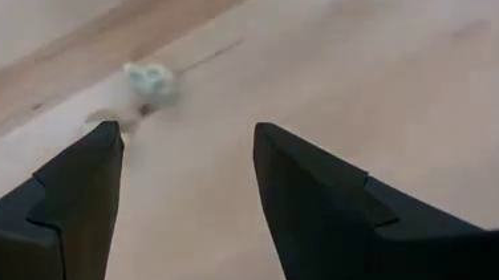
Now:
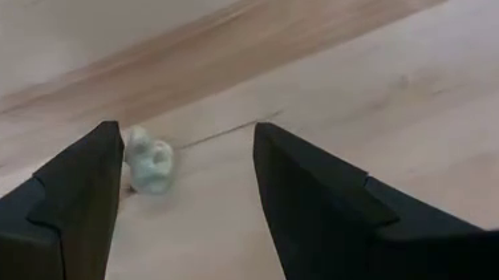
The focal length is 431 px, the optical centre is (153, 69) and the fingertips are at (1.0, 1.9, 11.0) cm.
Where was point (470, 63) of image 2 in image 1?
out of view
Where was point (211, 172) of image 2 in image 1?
[205, 89]
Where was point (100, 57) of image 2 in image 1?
[108, 8]
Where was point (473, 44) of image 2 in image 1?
out of view
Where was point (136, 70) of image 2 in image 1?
[138, 16]
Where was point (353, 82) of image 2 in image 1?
[299, 8]
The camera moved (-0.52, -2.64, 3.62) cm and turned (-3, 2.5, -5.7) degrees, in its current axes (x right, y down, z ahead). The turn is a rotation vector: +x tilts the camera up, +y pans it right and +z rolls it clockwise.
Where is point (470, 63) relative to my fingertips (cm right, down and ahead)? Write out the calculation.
Same point in image 1: out of view, so can't triangulate
Depth ≈ 10.1 cm
Right of the camera = (x - centre x) * depth / focal length = (470 - 153) * 10.1 / 431 = 7.4 cm
Down from the camera = (y - centre y) * depth / focal length = (63 - 69) * 10.1 / 431 = -0.1 cm
Offset = (right, down, depth) - fingertips = (7.4, -0.1, 10.1) - (1.0, 1.9, 11.0) = (6.4, -2.0, -0.9) cm
Between the fingers? no
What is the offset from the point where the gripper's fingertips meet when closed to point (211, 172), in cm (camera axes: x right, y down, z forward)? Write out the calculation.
Same point in image 1: (205, 89)
Lens distortion: small
Without the rotation = (205, 89) rotated by (3, -2.5, 5.7) degrees = (185, 71)
Disparity in y = 71 - 172 = -101 px
Pixels from centre = 71 - 69 = 2 px
Depth = (focal length * move down - pixels from centre * move ahead) / disparity = (431 * (-2.64) - 2 * 3.62) / (-101) = (-1137.84 - 7.24) / (-101) = -1145.08 / (-101) = 11.3 cm
Right of the camera = (x - centre x) * depth / focal length = (211 - 153) * 11.3 / 431 = 1.5 cm
Down from the camera = (y - centre y) * depth / focal length = (172 - 69) * 11.3 / 431 = 2.7 cm
Offset = (right, down, depth) - fingertips = (1.5, 2.7, 11.3) - (1.0, 1.9, 11.0) = (0.5, 0.8, 0.3) cm
Between the fingers? yes
